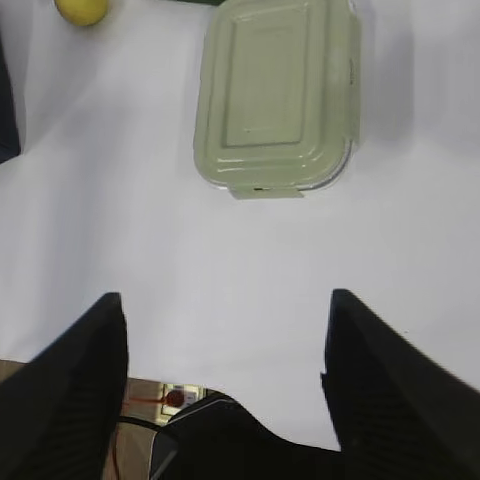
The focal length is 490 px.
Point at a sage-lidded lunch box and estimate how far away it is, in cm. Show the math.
Location: (277, 134)
Endpoints: (199, 99), (358, 99)
Size in pixels = 358 - 199 = 159 px
Physical size ≈ 10.4 cm
Depth = focal length * physical size / size in pixels = 490 * 10.4 / 159 = 32.1 cm
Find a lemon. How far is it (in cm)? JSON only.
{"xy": [83, 15], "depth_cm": 45.2}
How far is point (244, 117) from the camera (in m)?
0.316
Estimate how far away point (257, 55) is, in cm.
32.4
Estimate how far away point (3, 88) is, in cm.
47.7
